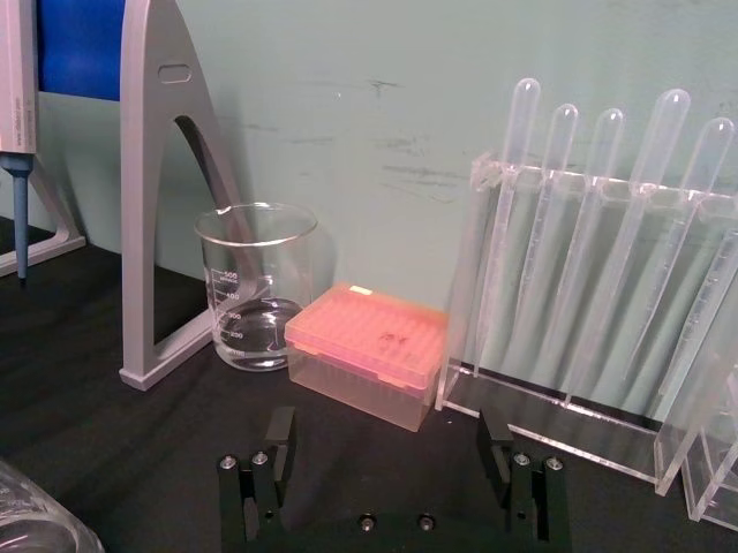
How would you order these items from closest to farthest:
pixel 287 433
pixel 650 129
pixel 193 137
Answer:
pixel 287 433 < pixel 650 129 < pixel 193 137

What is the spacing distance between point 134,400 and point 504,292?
294 mm

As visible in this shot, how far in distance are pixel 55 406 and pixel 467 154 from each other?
352 millimetres

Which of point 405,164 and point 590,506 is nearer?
point 590,506

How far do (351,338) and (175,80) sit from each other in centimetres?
21.9

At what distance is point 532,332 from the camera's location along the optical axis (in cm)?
35.8

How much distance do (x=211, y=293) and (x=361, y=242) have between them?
0.132m

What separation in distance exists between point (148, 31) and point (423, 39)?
178mm

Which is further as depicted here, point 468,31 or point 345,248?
point 345,248

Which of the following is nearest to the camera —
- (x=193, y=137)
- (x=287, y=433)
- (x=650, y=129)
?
(x=287, y=433)

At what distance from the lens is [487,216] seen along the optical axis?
0.329 metres

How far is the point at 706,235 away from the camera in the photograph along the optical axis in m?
0.276

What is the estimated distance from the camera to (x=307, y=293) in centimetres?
37.1

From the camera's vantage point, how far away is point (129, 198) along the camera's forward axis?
0.312 m

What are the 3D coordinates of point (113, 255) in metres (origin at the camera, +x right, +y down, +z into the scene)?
(-0.312, -0.026, 0.557)

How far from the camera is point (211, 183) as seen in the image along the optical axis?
1.259 ft

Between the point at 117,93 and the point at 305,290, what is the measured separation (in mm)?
192

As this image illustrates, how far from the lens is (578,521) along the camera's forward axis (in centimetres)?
26.7

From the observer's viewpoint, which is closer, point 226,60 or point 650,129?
point 650,129

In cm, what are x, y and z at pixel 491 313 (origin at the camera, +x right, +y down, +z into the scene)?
(10.1, 3.0, 36.7)

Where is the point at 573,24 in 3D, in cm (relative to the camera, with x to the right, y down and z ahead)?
(12.2, -14.9, 26.5)

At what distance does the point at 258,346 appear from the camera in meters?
0.362

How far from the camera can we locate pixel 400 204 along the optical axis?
367mm
